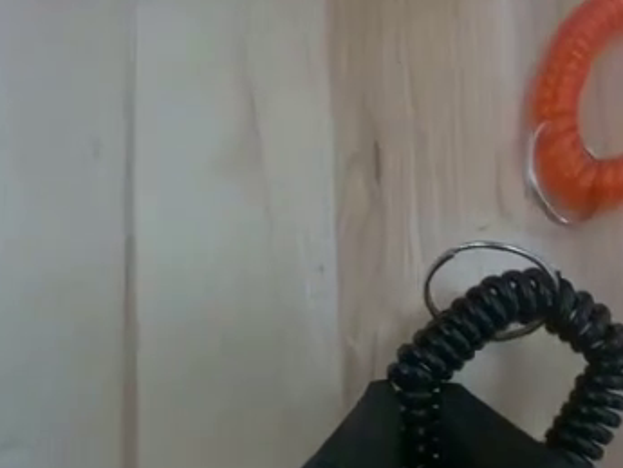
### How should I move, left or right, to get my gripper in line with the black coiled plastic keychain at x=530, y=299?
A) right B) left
A) right

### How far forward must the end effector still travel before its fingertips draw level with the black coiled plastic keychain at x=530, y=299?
0.007 m

